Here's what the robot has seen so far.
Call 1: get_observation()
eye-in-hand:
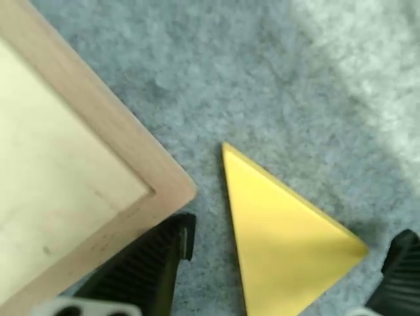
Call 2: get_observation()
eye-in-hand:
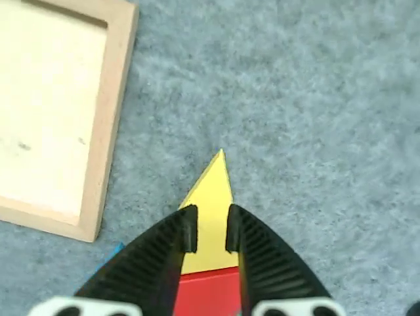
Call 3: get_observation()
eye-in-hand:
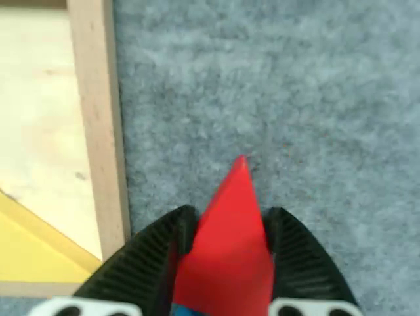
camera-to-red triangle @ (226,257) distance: 111 millimeters
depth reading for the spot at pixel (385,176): 110 millimeters
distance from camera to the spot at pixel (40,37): 89 millimeters
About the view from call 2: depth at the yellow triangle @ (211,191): 151 millimeters
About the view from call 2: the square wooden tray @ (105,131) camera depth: 139 millimeters
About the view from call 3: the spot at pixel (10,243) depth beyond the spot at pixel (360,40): 22 millimeters
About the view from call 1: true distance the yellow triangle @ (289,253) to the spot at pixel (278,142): 41 millimeters
